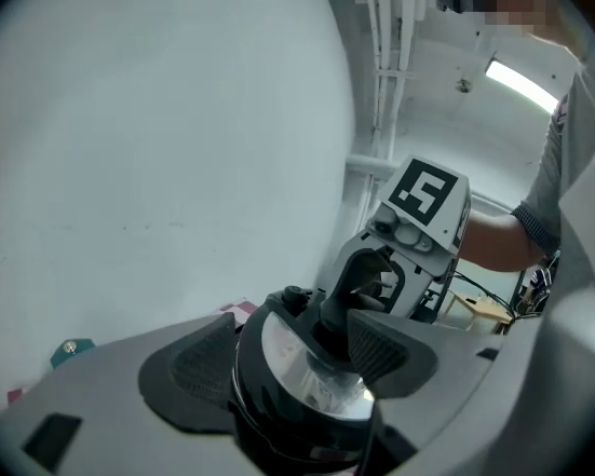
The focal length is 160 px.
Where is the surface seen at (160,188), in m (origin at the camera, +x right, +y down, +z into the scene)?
(-0.278, -0.101, 0.262)

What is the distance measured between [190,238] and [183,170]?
0.166 metres

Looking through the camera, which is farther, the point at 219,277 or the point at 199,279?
the point at 219,277

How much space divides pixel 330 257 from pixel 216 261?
2.059 meters

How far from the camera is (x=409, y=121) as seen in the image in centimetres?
175.2

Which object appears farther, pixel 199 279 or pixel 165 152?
pixel 199 279

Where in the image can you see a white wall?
(138,154)

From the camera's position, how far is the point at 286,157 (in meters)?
0.667

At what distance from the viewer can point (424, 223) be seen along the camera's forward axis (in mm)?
119

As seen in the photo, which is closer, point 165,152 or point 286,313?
point 286,313

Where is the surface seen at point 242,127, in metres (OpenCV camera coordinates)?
(-0.157, -0.320, 0.402)

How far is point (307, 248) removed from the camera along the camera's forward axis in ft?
4.313

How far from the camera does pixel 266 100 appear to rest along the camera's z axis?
440 mm

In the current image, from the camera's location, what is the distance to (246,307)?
584mm

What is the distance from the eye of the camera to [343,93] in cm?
113.9

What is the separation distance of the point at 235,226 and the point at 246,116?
0.344 metres

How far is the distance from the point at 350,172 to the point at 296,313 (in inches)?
90.96

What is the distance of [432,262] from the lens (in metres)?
0.126
